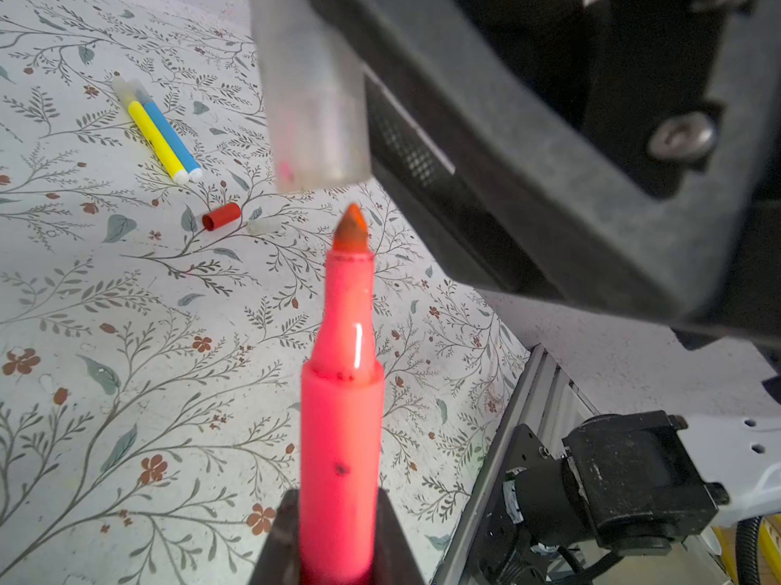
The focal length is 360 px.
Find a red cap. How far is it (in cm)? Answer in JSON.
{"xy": [228, 212], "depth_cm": 35.3}
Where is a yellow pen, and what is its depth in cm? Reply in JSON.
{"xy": [171, 163], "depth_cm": 34.5}
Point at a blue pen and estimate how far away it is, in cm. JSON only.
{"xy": [153, 113], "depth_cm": 36.6}
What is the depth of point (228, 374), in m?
0.273
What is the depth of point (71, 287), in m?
0.246
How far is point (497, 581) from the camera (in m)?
0.289
